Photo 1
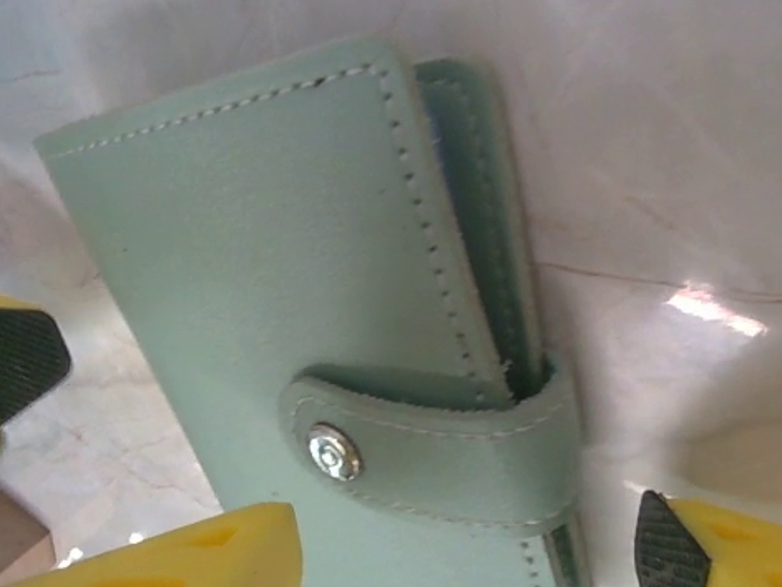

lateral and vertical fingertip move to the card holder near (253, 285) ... 3 cm to the left, 3 cm up.
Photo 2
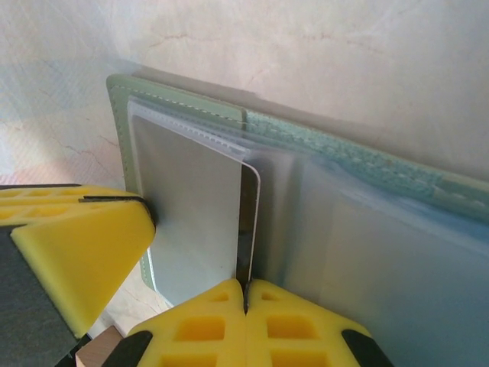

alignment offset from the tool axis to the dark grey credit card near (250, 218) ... 0 cm to the right, 3 cm up.
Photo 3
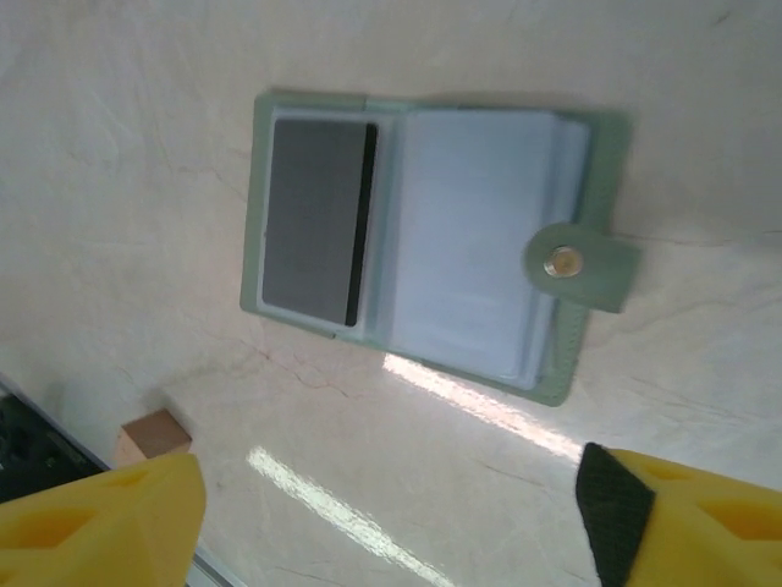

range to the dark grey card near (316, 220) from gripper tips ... 14 cm.
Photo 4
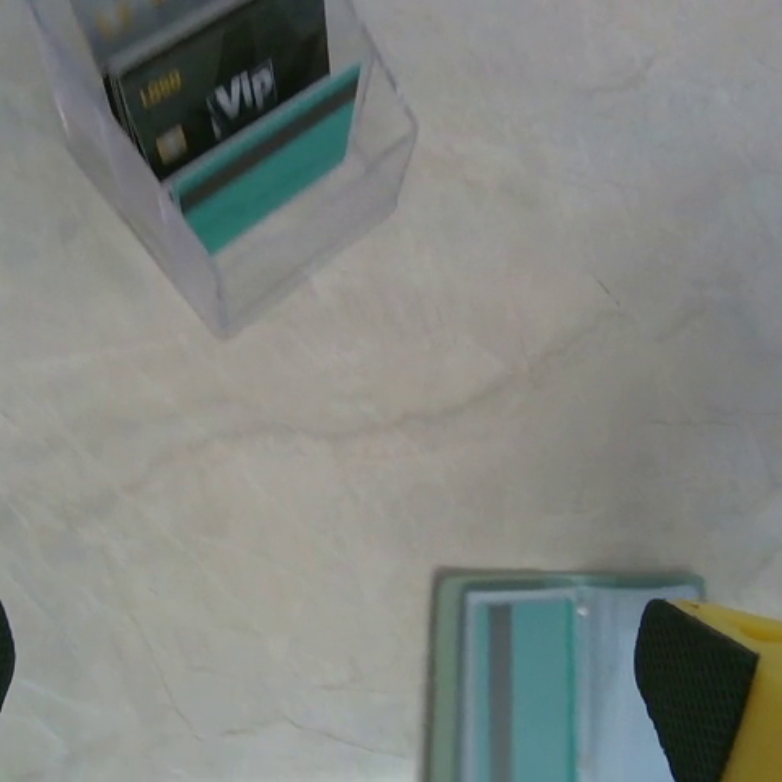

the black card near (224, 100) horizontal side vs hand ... Left.
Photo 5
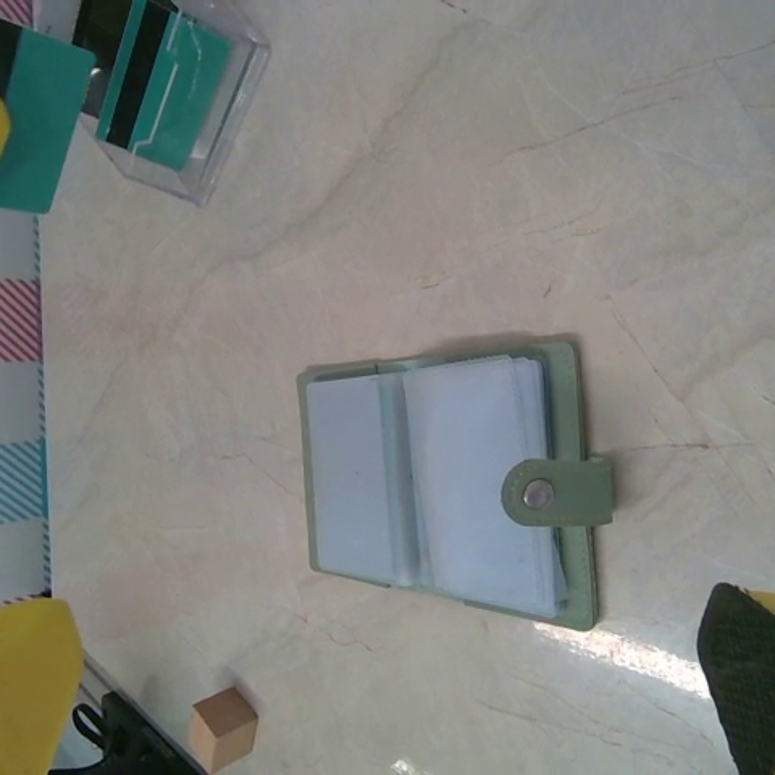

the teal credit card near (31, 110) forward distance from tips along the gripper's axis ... 25 cm.
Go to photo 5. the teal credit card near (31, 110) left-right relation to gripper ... Left.
